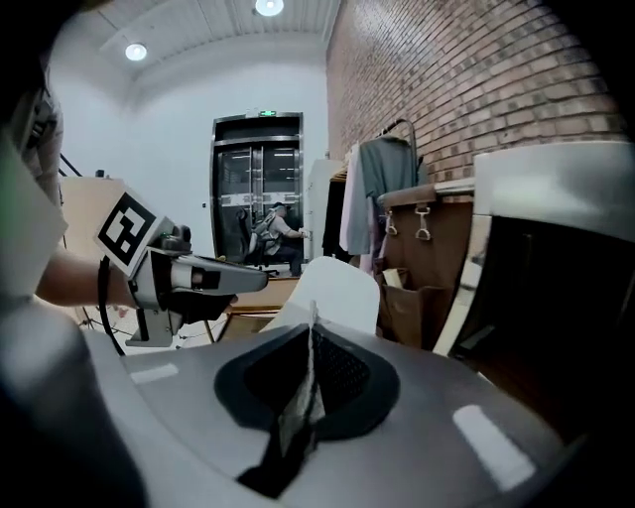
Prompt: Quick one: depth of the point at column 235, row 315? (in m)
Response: 0.825 m

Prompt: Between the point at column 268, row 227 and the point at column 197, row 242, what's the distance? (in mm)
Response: 2019 mm

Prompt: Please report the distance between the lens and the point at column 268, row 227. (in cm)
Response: 202.8 cm

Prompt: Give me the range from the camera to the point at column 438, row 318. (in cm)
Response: 21.5 cm

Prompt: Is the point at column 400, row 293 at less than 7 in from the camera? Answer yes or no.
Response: no

